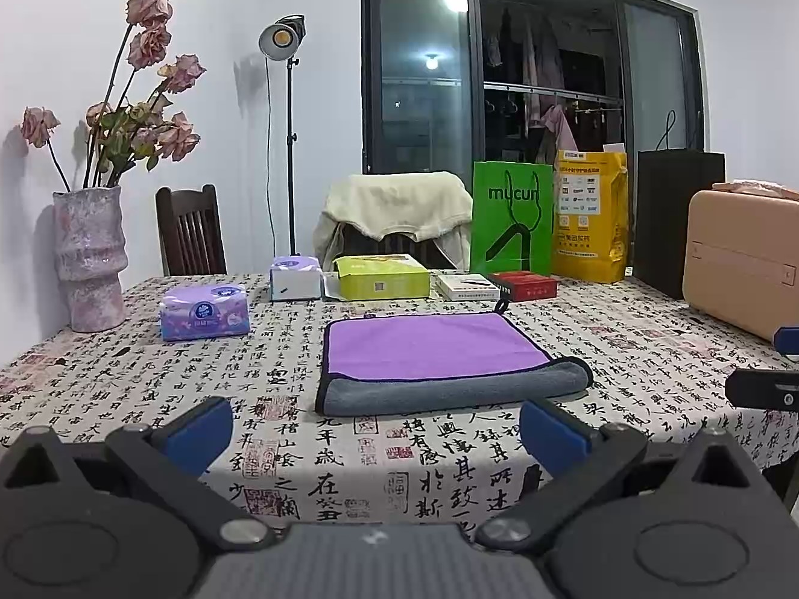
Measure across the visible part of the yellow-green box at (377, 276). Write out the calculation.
True size: about 16.9 cm
Edges: (339, 278), (429, 275)
Size in pixels = sqrt((429 - 339)^2 + (278 - 275)^2) = 90 px
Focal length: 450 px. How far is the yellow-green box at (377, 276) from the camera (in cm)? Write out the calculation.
Depth = focal length * true size / size in pixels = 450 * 16.9 / 90 = 84.5 cm
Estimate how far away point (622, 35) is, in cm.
226.9
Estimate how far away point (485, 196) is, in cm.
96.0
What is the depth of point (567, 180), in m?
0.958
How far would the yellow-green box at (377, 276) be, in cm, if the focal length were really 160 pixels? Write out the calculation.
Depth = focal length * true size / size in pixels = 160 * 16.9 / 90 = 30.0 cm
